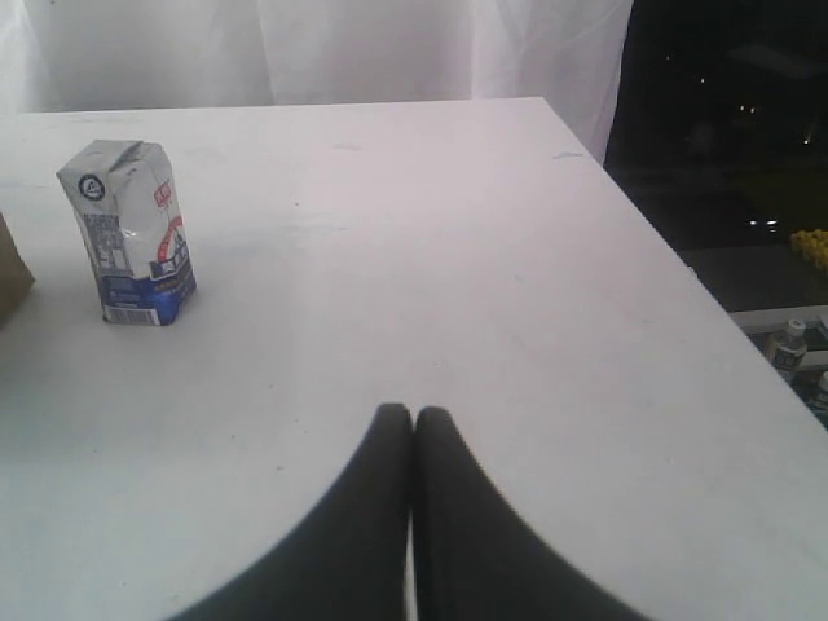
approx. length of the small carton at x=119, y=186 - 11.2 cm
